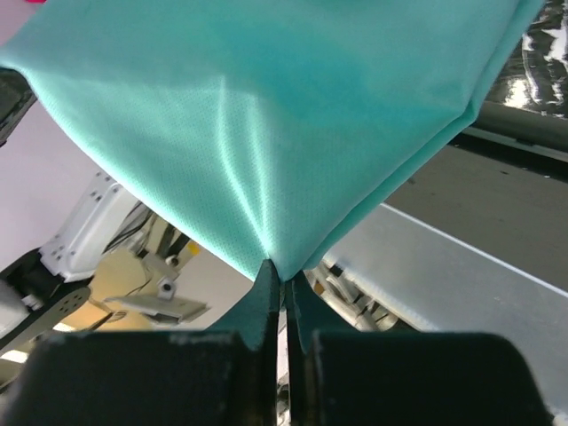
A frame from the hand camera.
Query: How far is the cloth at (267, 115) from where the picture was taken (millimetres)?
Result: 154 mm.
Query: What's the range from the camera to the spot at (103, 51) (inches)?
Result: 7.4 in.
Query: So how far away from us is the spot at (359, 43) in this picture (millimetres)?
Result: 163 mm.
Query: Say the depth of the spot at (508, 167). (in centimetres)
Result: 22.3 cm.
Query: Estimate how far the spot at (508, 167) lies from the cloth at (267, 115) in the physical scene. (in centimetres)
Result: 16.7 cm.
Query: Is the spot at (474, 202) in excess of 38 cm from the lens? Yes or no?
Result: No.
